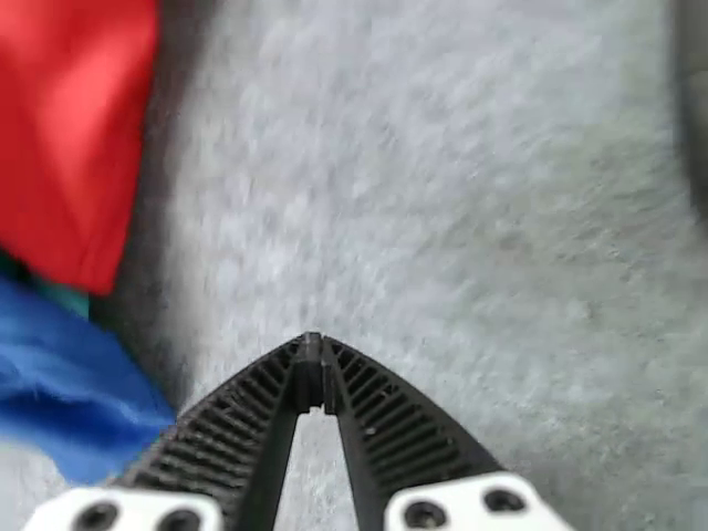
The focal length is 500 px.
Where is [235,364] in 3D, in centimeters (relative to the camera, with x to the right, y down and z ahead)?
(-4.3, 4.1, 20.1)

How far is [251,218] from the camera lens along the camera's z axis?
194 mm

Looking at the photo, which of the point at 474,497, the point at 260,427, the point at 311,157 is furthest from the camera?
the point at 311,157

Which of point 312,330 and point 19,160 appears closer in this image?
point 19,160

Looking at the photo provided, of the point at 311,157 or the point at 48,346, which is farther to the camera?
the point at 311,157

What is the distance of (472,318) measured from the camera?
0.600 feet

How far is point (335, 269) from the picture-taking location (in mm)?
190

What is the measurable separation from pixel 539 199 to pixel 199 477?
14.3 centimetres

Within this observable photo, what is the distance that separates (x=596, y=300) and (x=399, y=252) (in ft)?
0.229

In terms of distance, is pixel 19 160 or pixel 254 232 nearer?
pixel 19 160

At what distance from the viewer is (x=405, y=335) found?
188 millimetres

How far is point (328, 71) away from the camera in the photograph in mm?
184

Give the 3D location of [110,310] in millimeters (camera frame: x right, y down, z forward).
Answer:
(-96, 20, 208)

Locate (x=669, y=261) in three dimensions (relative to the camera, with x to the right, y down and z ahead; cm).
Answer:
(11.1, 0.0, 17.0)

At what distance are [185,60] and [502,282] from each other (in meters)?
0.145

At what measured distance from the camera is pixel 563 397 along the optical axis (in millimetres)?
180

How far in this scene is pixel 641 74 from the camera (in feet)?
0.547

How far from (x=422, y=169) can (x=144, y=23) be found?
0.351ft

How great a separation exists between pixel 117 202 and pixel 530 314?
0.502 feet

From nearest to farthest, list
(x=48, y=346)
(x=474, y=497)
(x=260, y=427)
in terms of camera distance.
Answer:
(x=474, y=497), (x=260, y=427), (x=48, y=346)

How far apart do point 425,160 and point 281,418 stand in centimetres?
11.3

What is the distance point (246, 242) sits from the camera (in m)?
0.195

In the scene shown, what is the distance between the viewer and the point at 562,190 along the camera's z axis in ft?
0.571
